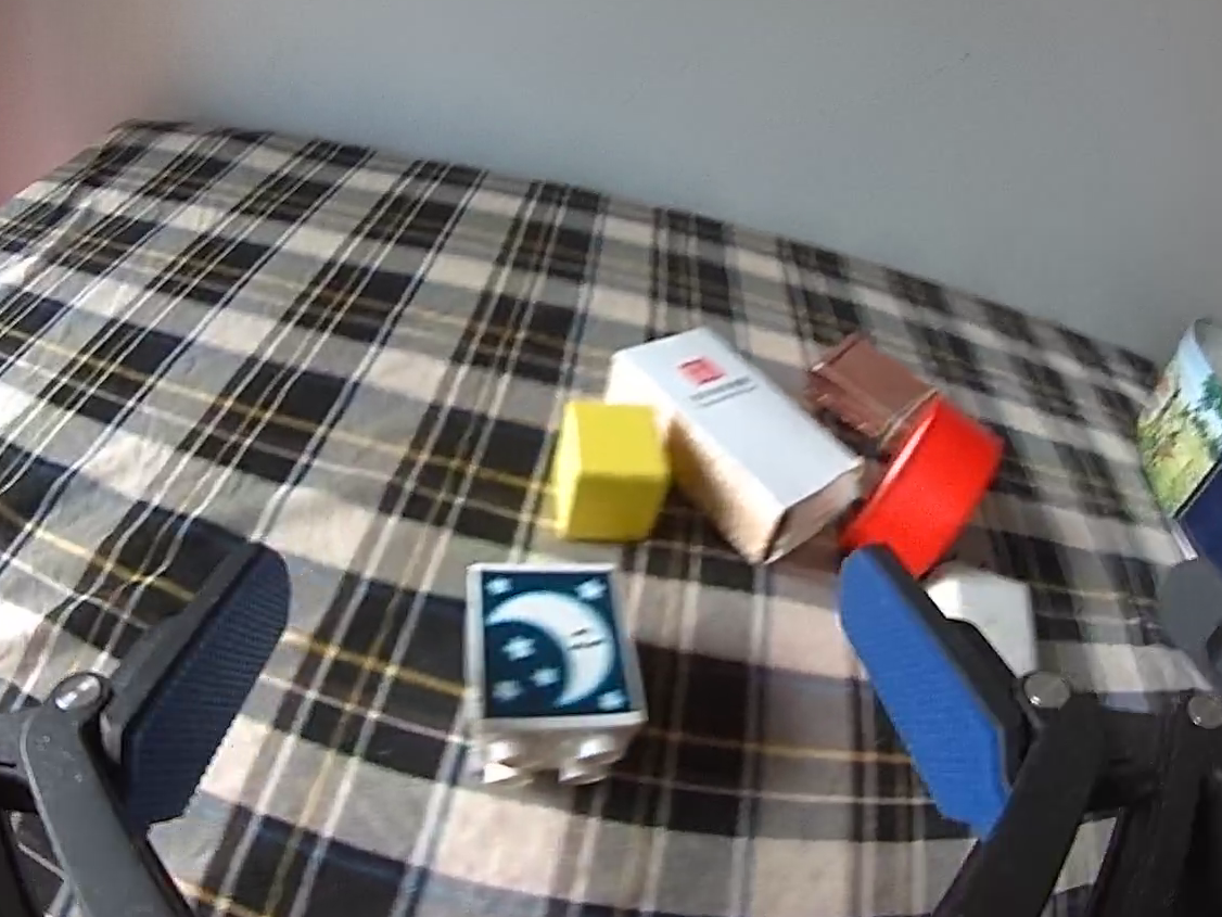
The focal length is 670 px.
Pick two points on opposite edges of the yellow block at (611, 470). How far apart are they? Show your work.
Actual size ~ 3.8 cm
Edges: (607, 540), (615, 403)
Size in pixels = sqrt((615 - 607)**2 + (540 - 403)**2) = 137 px
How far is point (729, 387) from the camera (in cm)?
20.3
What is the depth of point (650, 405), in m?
0.20
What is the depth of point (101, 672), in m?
0.12
